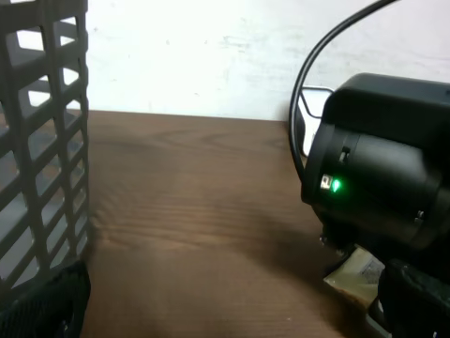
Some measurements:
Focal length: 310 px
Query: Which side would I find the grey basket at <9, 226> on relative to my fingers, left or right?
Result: My answer: left.
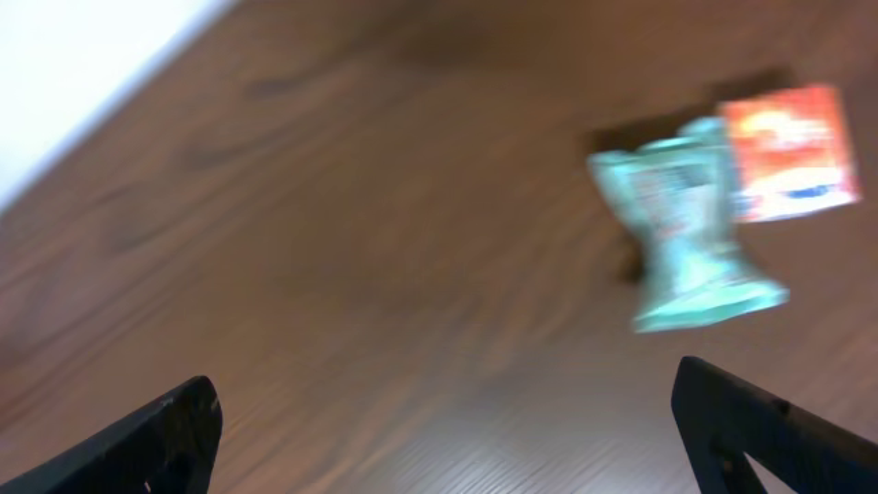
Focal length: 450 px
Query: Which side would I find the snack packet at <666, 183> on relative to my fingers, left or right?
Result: My answer: right.
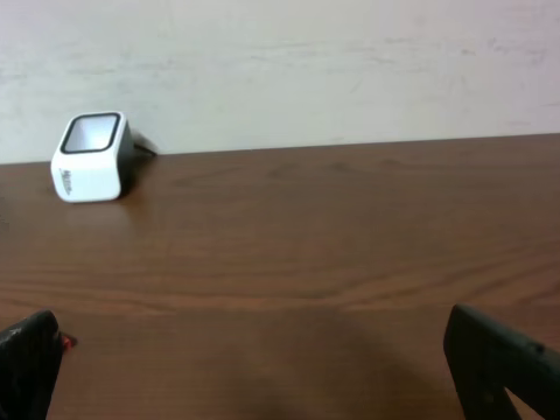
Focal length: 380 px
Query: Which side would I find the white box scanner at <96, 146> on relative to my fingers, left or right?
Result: My answer: left.
